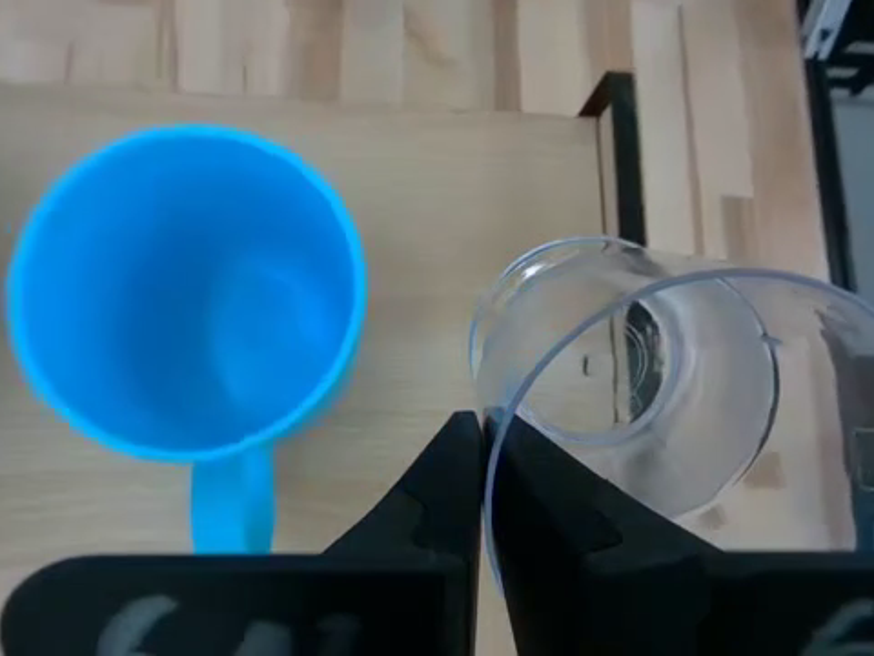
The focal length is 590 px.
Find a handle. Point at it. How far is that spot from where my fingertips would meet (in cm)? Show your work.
Where the fingertips would meet: pixel (479, 438), depth ≈ 11.0 cm
Handle: pixel (233, 498), depth ≈ 15.6 cm
Ahead = object depth − fingertip depth = 15.6 − 11.0 = 4.6 cm
Right of the fingertips ≈ -6.1 cm
Down from the fingertips ≈ 2.4 cm
Distance = √(ahead² + right² + down²) = √(4.6² + (-6.1)² + 2.4²) = 8.0 cm
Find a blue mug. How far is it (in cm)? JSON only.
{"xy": [186, 281], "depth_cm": 22.3}
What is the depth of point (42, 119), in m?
0.26
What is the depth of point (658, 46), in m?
0.47
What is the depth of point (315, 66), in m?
0.43
